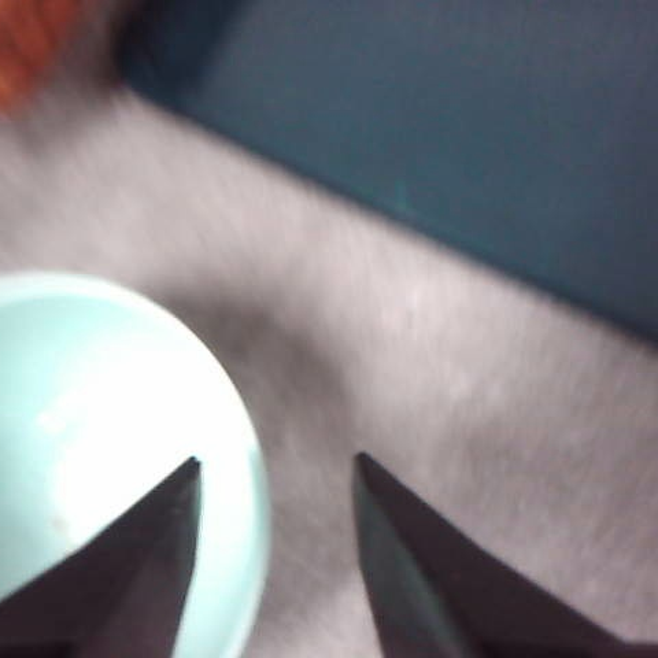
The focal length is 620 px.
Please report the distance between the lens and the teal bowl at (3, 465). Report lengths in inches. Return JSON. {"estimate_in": 7.9}
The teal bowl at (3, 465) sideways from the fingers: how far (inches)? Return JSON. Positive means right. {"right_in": -3.5}
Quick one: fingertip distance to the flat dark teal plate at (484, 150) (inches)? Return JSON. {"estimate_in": 5.4}
